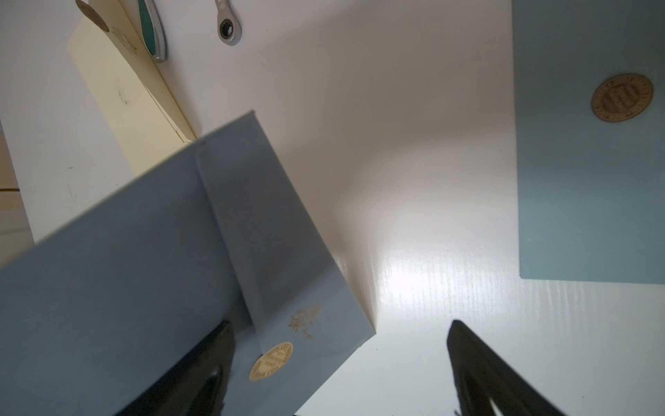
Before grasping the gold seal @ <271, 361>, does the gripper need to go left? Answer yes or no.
yes
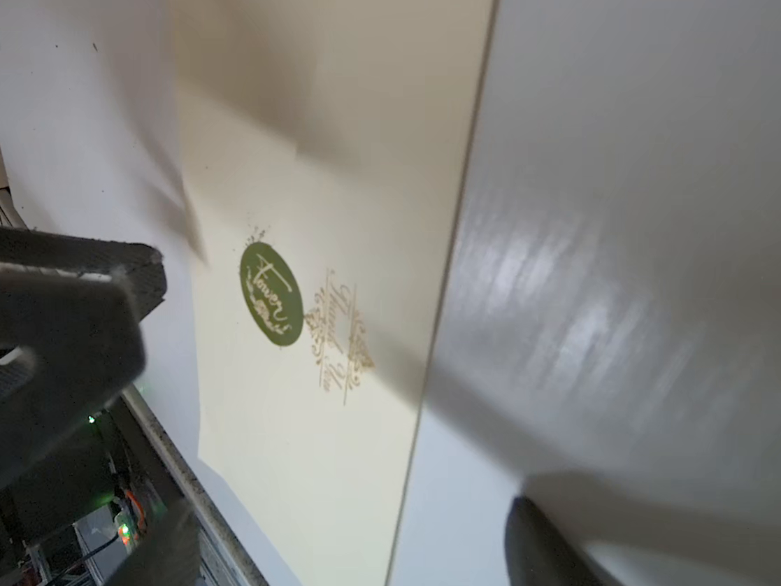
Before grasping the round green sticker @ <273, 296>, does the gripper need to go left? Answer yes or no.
yes
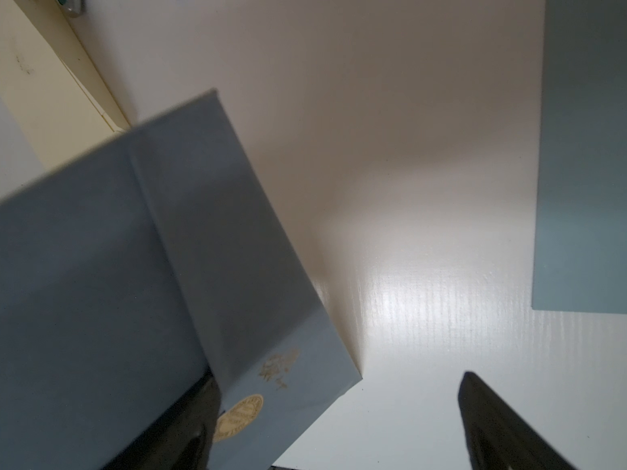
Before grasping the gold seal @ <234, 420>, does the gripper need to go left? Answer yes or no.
yes
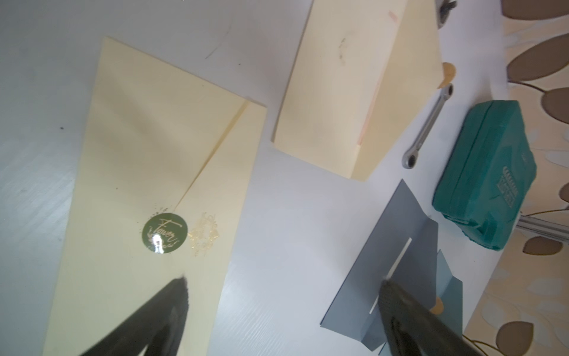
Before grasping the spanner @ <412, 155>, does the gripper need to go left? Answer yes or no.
no
